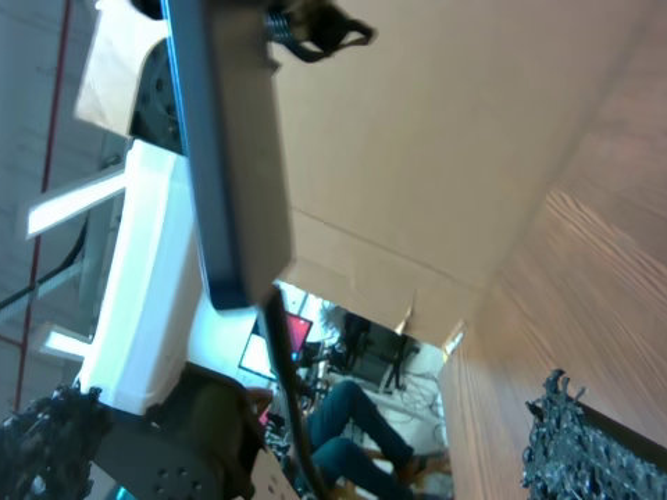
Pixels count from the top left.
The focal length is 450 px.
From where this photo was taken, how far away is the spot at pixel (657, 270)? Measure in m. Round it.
0.45 metres
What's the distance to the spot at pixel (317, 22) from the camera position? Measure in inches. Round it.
10 inches
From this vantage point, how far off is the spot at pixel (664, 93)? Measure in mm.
558 millimetres
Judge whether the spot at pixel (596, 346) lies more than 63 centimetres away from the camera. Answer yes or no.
No
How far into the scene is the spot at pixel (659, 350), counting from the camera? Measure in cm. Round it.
41 centimetres
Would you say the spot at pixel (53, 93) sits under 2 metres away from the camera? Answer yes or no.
No
